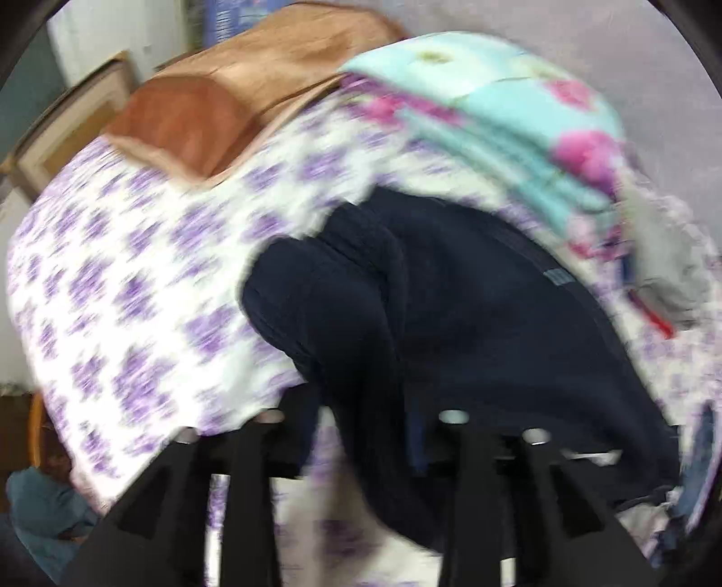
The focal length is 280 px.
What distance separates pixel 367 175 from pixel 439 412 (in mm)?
253

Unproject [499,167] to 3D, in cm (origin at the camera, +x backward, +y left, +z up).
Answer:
(-26.9, -16.4, 15.2)

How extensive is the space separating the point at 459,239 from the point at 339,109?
0.241 m

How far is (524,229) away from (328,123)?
10.48 inches

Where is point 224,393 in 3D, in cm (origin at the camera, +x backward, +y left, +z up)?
(-19.0, 10.4, -7.4)

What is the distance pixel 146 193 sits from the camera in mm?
256

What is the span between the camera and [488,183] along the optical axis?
0.924 ft

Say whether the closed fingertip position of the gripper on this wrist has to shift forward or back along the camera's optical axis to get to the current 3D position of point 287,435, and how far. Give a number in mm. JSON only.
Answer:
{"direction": "back", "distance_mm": 58}

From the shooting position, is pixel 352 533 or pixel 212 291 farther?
pixel 212 291

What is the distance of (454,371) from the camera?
0.623ft

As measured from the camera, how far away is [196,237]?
0.772 feet

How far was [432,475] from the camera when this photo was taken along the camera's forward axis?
2.45 inches

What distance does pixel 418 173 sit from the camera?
0.276m

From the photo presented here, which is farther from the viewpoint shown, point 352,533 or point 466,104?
point 466,104

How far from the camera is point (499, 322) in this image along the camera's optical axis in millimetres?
214

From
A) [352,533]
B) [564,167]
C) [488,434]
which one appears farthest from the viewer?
[564,167]

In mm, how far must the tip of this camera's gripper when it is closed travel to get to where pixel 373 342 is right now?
18

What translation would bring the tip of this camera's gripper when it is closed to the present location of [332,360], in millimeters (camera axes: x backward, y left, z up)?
(-11, 13, 3)

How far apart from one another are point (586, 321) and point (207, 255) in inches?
14.92

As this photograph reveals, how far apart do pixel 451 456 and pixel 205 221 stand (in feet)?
0.912

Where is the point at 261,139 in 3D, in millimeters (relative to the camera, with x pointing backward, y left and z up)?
(-274, 113, 186)

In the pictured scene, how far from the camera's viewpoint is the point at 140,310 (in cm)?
20.6

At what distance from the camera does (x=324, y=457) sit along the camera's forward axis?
0.593 feet

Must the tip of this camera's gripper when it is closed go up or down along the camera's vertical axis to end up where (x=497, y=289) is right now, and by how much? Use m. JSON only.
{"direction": "up", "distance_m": 0.043}

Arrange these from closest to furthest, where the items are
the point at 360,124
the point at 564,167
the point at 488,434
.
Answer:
the point at 488,434, the point at 564,167, the point at 360,124

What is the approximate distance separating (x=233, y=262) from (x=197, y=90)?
0.739 ft

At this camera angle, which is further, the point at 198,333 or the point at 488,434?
the point at 198,333
